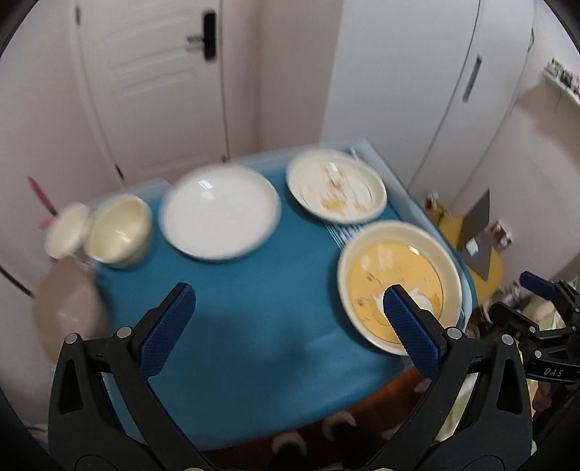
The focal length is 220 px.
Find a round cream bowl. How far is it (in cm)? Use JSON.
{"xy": [119, 229], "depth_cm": 30.9}
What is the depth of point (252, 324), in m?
0.283
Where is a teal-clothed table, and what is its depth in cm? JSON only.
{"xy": [253, 326], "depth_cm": 28.1}
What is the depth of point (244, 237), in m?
0.361
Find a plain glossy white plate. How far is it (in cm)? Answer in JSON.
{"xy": [219, 215], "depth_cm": 37.8}
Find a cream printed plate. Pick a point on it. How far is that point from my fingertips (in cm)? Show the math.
Where the fingertips would meet: pixel (290, 292), depth ≈ 13.1 cm
Cream printed plate: pixel (335, 190), depth ≈ 42.6 cm
Ahead = object depth - fingertip depth = 42.6 - 13.1 = 29.5 cm
Right of the fingertips ≈ 8.9 cm
Down from the fingertips ≈ -12.3 cm
Distance = √(ahead² + right² + down²) = √(29.5² + 8.9² + (-12.3)²) = 33.2 cm
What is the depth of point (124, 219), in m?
0.311
